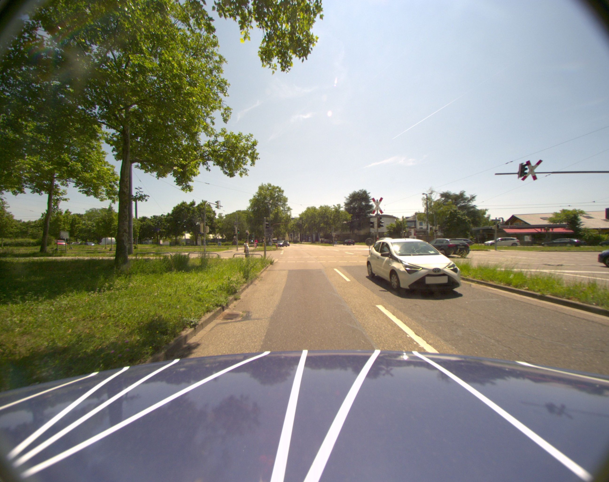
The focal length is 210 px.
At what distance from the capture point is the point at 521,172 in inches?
537

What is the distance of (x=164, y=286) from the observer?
6682mm

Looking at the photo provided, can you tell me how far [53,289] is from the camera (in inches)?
253

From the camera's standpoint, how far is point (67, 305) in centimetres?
492

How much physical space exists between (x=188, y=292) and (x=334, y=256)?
13.3m

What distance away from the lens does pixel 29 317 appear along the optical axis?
14.0ft

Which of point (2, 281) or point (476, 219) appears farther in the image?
point (476, 219)

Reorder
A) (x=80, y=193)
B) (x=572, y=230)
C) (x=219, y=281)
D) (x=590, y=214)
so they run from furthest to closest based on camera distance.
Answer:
(x=590, y=214) > (x=572, y=230) > (x=80, y=193) > (x=219, y=281)

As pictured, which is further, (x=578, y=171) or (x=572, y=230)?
(x=572, y=230)

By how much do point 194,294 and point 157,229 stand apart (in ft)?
235

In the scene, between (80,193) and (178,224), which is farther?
(178,224)

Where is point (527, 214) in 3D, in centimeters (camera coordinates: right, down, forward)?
(5384, -713, 5196)

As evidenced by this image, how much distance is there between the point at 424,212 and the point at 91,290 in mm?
57202

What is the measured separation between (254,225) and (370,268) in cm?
5844

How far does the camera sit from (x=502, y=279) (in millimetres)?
6098

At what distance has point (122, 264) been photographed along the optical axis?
951 cm

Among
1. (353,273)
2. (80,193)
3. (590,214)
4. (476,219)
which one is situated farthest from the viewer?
(476,219)

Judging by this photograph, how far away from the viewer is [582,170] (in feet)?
42.8

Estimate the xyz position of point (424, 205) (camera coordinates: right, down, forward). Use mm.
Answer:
(29486, -9346, 52990)

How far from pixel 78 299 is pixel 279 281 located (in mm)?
5649

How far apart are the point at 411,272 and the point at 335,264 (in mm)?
6713

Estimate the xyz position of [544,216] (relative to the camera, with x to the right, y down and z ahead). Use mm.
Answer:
(55018, -6119, 49294)

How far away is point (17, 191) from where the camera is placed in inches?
748
